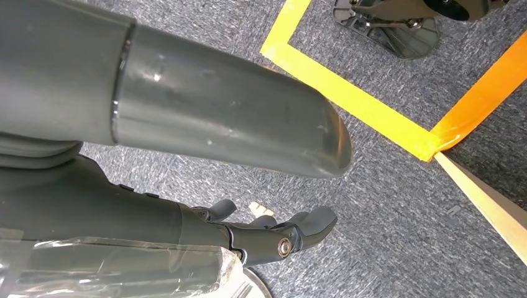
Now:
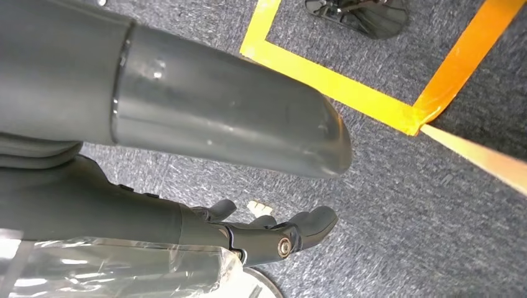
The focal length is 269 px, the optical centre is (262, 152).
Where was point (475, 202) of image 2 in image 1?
[479, 237]
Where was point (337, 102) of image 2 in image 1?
[352, 116]
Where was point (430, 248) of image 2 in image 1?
[427, 274]
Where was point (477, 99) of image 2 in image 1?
[498, 133]
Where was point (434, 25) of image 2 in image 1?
[465, 52]
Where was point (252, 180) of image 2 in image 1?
[257, 182]
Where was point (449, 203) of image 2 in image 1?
[453, 234]
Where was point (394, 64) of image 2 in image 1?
[417, 86]
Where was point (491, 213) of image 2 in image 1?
[494, 251]
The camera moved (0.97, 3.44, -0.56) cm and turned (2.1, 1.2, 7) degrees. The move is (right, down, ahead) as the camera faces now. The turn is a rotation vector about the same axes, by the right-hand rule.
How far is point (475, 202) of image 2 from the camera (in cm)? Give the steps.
In image 1: (479, 237)
Lens distortion: small
Without the rotation = (479, 237) rotated by (-2.1, -1.2, -7) degrees = (481, 220)
Shift in y = 220 − 202 = 18 px
Pixels from centre = 220 − 152 = 68 px
Depth = (focal length × move down − pixels from centre × move ahead) ÷ shift = (269 × 3.44 − 68 × (-0.56)) ÷ 18 = (925.36 − (-38.08)) ÷ 18 = 963.44 ÷ 18 = 53.5 cm
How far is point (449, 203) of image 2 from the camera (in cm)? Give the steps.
In image 1: (453, 234)
Lens distortion: small
Without the rotation = (453, 234) rotated by (-2.1, -1.2, -7) degrees = (456, 220)
Shift in y = 220 − 203 = 17 px
Pixels from centre = 220 − 152 = 68 px
Depth = (focal length × move down − pixels from centre × move ahead) ÷ shift = (269 × 3.44 − 68 × (-0.56)) ÷ 17 = (925.36 − (-38.08)) ÷ 17 = 963.44 ÷ 17 = 56.7 cm
